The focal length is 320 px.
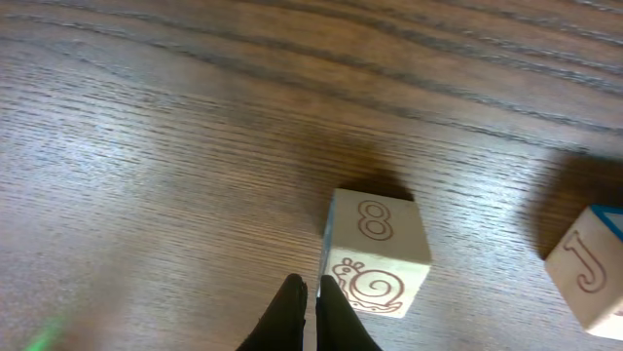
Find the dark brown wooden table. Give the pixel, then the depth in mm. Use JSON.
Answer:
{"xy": [145, 146], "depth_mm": 117}

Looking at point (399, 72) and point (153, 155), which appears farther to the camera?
point (153, 155)

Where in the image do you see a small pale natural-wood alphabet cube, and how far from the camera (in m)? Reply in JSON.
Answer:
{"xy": [375, 255], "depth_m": 0.092}

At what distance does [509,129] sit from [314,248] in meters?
0.08

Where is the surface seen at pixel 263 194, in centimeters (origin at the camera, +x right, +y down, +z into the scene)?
(-1.8, 0.8, 12.3)

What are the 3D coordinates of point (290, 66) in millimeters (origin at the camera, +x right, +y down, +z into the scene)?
(-5, -32, 95)

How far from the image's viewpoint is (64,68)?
104 millimetres

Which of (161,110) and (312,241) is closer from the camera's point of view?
(161,110)

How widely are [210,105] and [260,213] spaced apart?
47 mm

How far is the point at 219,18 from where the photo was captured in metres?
0.09

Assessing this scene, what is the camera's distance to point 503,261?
0.418 ft

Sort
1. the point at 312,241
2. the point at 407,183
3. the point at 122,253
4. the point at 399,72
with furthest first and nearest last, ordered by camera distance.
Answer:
the point at 122,253 → the point at 312,241 → the point at 407,183 → the point at 399,72

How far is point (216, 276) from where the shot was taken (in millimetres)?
155

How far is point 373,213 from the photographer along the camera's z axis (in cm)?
10.7

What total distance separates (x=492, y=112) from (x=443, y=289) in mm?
84

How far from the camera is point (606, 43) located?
8.2cm

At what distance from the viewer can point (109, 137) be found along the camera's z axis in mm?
117

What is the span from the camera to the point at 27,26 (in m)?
0.10

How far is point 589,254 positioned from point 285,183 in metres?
0.10
